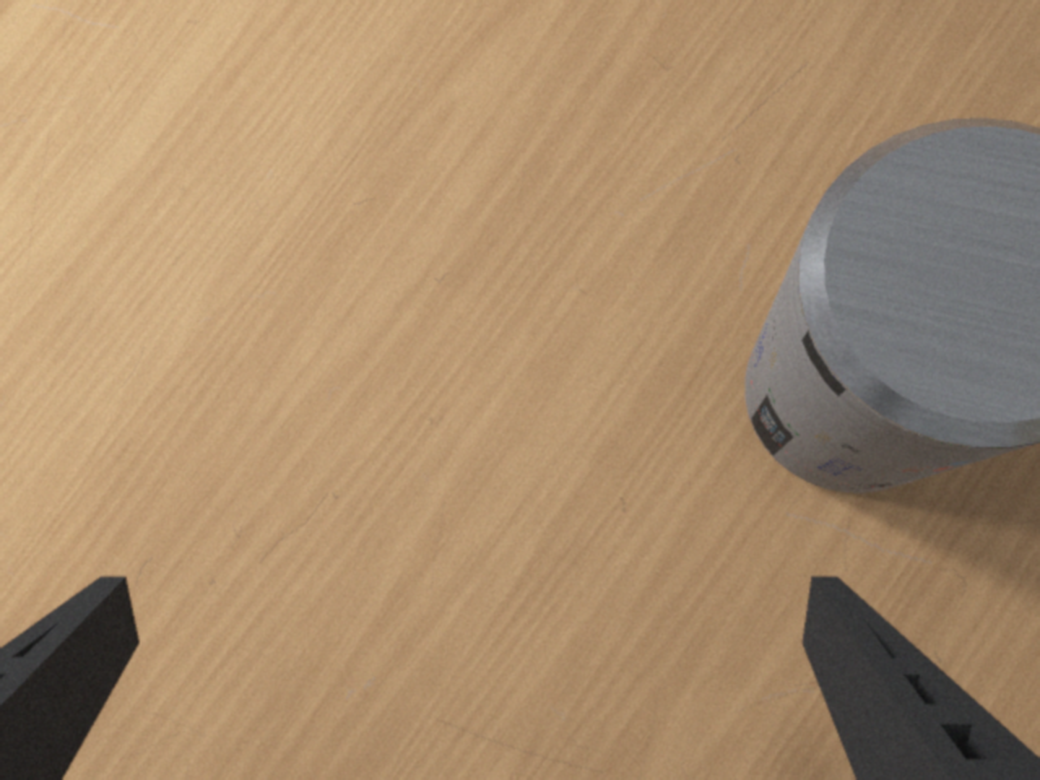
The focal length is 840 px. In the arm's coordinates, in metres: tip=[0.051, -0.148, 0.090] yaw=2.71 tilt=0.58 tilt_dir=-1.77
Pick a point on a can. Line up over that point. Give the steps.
Can: at (909, 314)
Where the gripper would land: (568, 582)
Error right in the picture ~ 0.078 m
Error up in the picture ~ 0.053 m
Picture right, in the arm's axes = (cos(yaw), sin(yaw)) = (cos(2.71), sin(2.71)) = (-0.908, 0.418)
Picture up, in the arm's axes = (-sin(yaw), cos(yaw)) = (-0.418, -0.908)
Move = error right * picture right + error up * picture up = 0.078 * (-0.908, 0.418) + 0.053 * (-0.418, -0.908) = (-0.093, -0.016) m
Target = tip + move = (0.051, -0.148) + (-0.093, -0.016) = (-0.042, -0.164) m
Distance to move = sqrt((-0.093)**2 + (-0.016)**2) = 0.094 m
Already lined up (within 0.02 m)? 0.094 >= 0.02, so no
